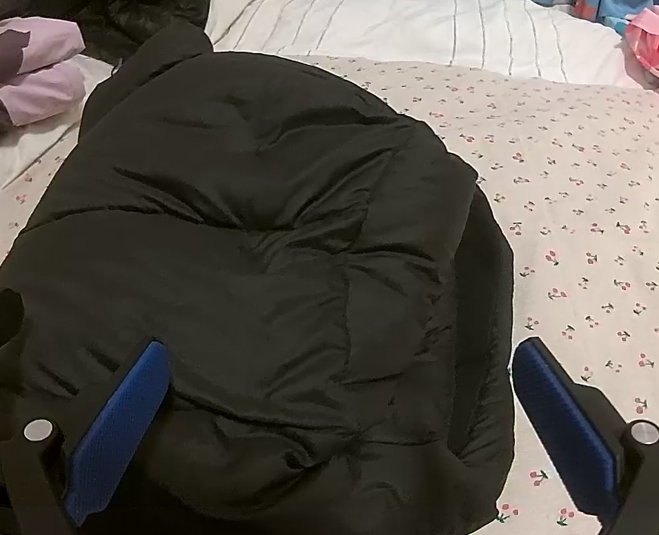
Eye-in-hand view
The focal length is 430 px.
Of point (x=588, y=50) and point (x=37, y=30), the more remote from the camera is point (x=588, y=50).
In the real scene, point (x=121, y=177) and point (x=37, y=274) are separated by 7.0 cm, point to point.
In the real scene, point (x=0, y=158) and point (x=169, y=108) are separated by 34.9 cm, point to point.
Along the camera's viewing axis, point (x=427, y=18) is 70.4 cm out.
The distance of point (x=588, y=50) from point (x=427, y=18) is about 32.3 cm.
